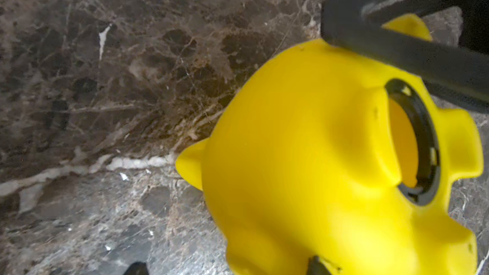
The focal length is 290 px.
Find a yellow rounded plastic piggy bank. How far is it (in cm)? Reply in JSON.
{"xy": [327, 165], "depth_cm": 9.1}
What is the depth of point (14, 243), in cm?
12.9
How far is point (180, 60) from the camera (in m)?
0.167
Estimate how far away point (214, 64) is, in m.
0.177
